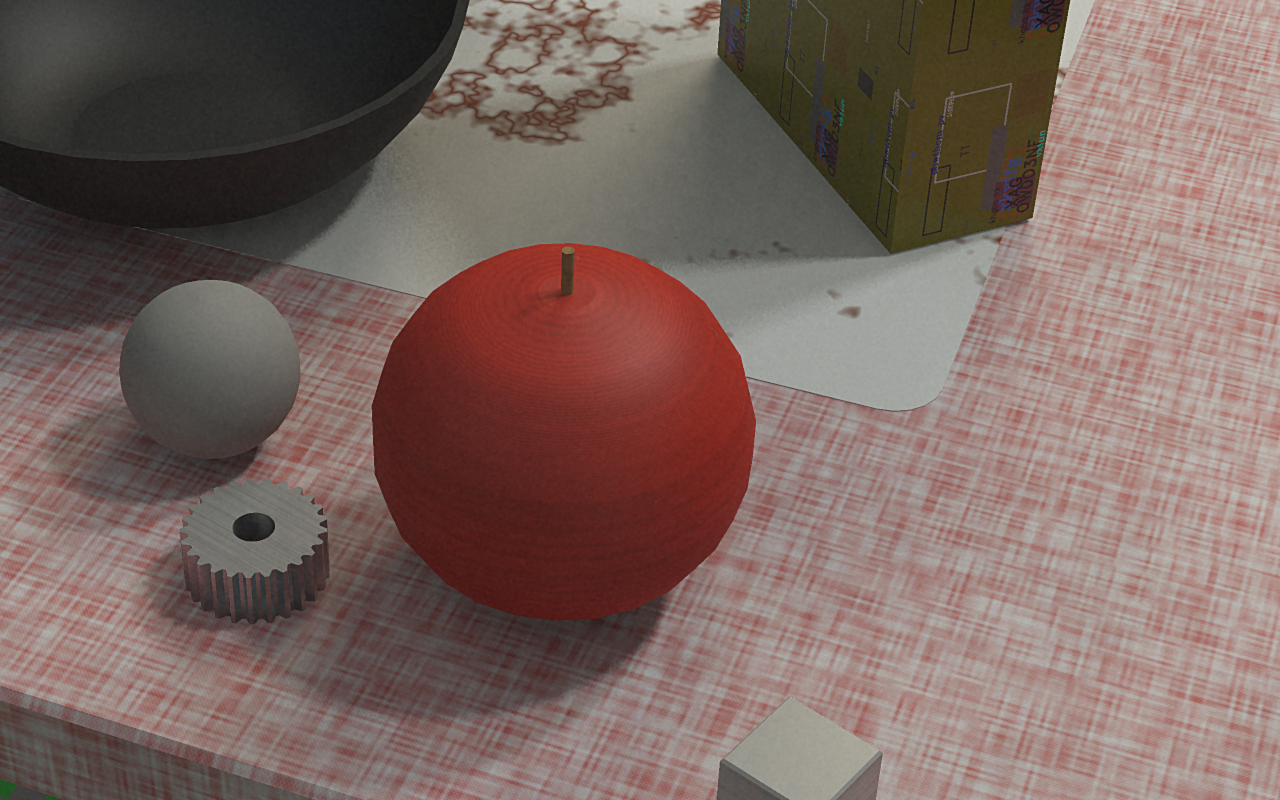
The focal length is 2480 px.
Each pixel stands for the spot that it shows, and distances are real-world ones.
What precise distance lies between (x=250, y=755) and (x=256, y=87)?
23.6 centimetres

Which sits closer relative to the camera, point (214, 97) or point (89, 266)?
point (89, 266)

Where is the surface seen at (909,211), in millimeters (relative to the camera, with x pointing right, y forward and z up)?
(67, 622, 47)

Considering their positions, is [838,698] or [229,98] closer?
[838,698]

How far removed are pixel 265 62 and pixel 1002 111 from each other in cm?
20.3

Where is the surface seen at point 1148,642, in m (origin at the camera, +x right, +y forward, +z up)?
(0.108, 0.527, -0.052)

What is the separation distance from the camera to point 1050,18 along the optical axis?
602 mm

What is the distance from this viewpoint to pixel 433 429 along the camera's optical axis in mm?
485

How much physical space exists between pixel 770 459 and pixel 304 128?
0.170 m

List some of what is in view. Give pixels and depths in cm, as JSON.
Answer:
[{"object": "ball", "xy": [209, 369], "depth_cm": 53.4}]

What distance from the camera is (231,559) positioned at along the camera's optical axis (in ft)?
1.694

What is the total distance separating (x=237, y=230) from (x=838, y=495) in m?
0.173

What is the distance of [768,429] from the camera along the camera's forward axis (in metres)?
0.576

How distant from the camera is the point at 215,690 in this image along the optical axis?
19.94 inches

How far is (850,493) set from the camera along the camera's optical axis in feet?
1.837

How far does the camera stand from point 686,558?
499mm

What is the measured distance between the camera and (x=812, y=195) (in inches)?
25.50

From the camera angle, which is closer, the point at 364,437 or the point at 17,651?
the point at 17,651
